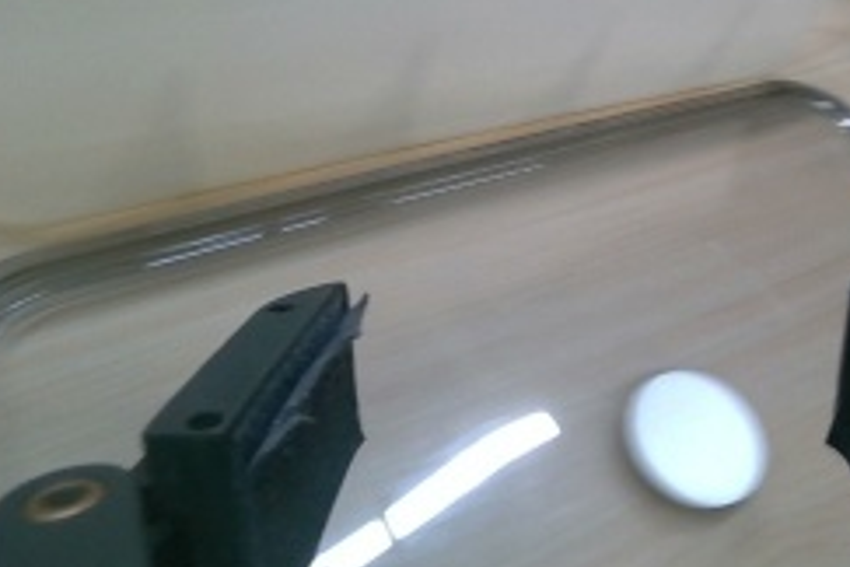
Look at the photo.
If I push the tray at (589, 257) from its right side, will it move away from the centre or toward the centre of the photo? toward the centre
To tow the tray at (589, 257) closer to the centre of the photo, which side of it should the rope be tied to, right or left? left
